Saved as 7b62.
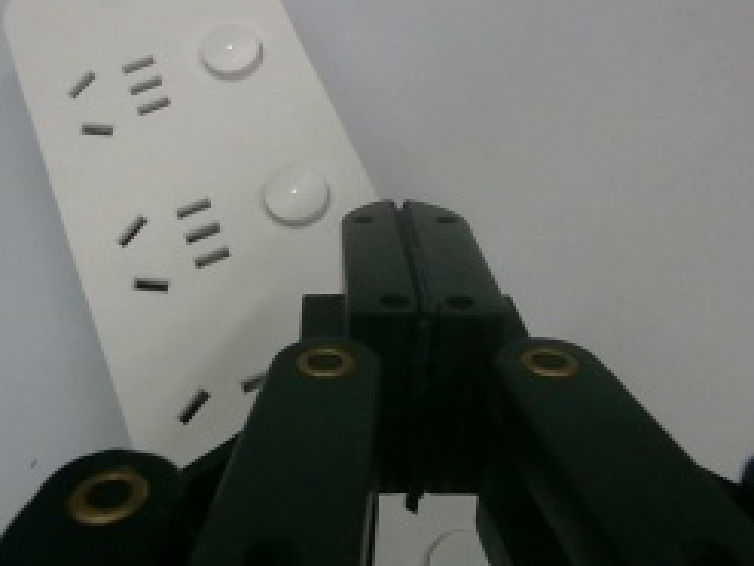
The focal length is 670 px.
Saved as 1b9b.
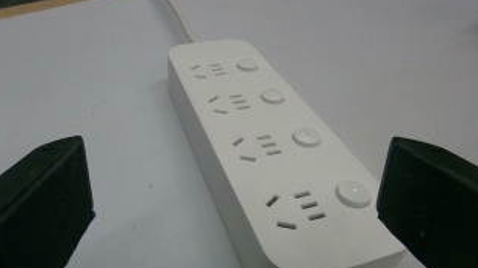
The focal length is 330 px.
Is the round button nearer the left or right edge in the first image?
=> left
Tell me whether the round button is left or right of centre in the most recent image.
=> right
